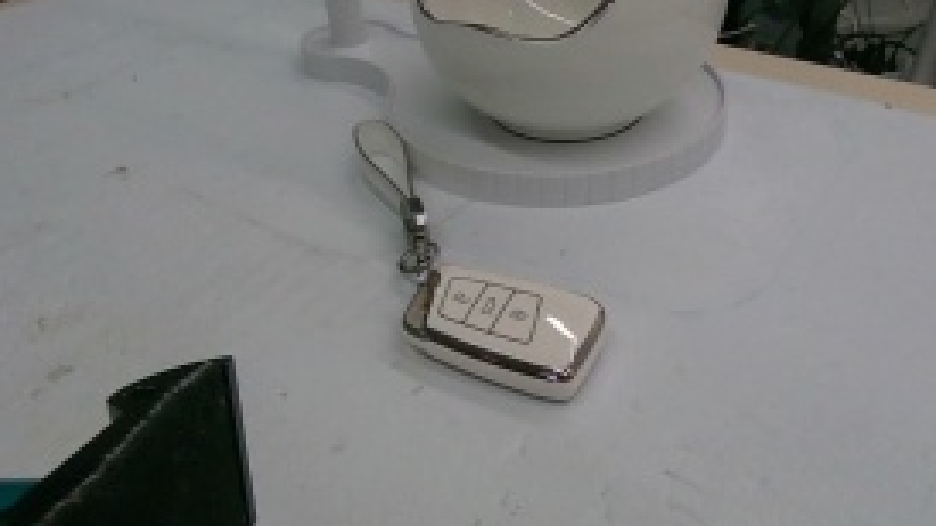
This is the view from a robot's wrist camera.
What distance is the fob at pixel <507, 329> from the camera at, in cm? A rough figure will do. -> 24 cm
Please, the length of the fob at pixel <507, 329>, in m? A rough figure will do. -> 0.06 m
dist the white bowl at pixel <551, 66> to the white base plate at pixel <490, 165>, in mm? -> 53 mm
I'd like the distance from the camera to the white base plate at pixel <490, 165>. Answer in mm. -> 318 mm
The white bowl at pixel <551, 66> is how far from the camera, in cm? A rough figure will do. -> 28 cm
